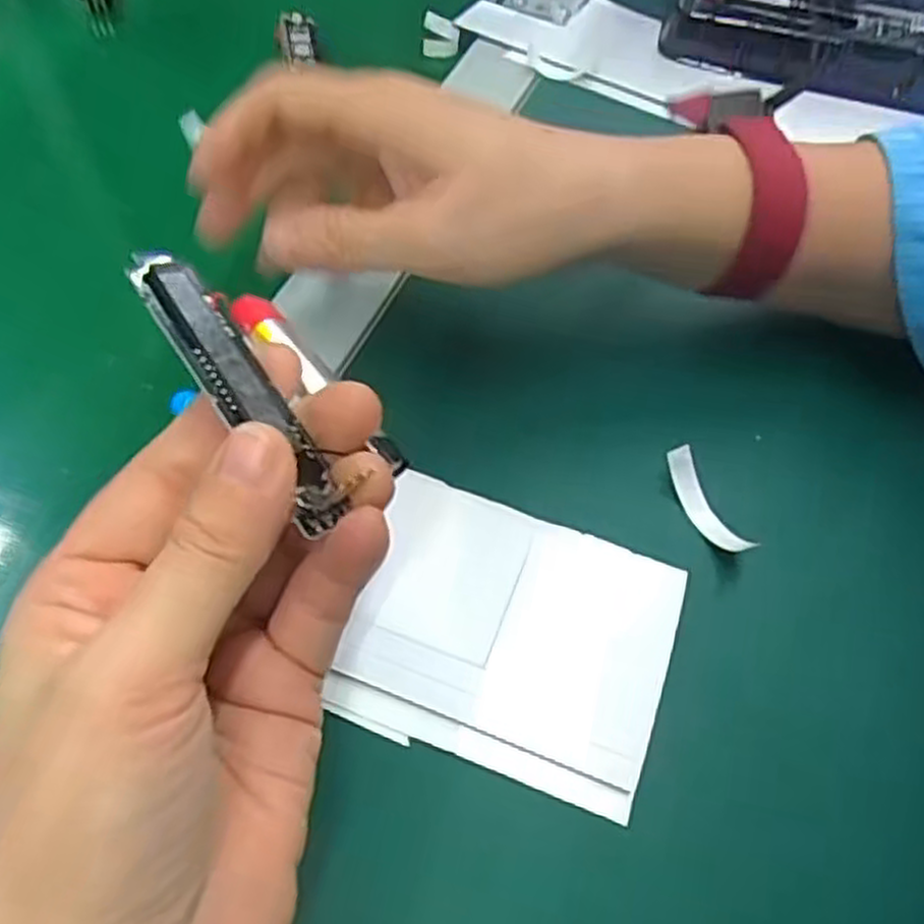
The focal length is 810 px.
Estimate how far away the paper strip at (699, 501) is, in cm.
26.8
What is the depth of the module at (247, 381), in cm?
17.0
